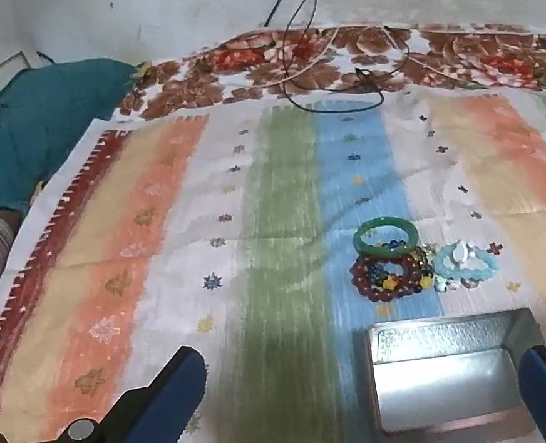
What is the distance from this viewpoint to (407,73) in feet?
2.63

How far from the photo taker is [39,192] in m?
0.64

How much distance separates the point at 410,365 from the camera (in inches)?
12.06

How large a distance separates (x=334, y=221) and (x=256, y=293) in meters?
0.14

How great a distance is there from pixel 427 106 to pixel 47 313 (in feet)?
2.38

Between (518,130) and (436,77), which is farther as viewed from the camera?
(436,77)

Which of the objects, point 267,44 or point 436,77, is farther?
point 267,44

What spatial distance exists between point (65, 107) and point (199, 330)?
675 mm

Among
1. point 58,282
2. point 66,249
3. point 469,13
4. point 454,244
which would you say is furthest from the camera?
point 469,13

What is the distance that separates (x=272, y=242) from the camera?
0.47 m

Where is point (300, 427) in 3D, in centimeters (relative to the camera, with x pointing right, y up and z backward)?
(1.6, -16.9, -28.5)

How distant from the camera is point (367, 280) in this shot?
40.0 centimetres

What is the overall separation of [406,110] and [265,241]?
1.333 ft

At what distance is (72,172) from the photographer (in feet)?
2.34

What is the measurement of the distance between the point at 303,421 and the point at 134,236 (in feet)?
1.16

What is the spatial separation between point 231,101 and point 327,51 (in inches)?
11.86

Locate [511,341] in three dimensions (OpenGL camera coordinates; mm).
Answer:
(204, -105, -276)

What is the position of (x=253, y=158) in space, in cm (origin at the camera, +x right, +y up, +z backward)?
(-3.3, 10.2, -62.4)

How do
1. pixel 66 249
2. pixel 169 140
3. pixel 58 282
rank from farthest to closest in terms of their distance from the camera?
pixel 169 140 → pixel 66 249 → pixel 58 282

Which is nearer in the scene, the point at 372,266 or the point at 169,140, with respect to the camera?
the point at 372,266

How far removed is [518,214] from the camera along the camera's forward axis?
0.43 m

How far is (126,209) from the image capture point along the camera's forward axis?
1.910 feet

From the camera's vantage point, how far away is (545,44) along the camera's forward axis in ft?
2.69
